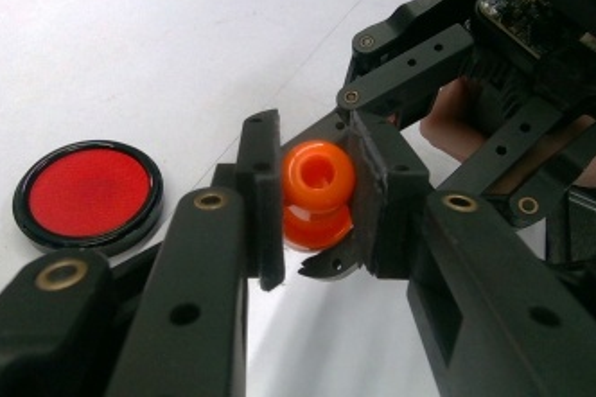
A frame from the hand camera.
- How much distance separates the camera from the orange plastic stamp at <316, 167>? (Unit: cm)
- 10.2 centimeters.
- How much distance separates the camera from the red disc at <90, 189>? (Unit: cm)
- 19.5 centimeters.
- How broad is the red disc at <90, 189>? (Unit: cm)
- 5.4 centimeters.
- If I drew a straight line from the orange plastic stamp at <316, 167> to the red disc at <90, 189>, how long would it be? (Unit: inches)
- 5.5 inches.
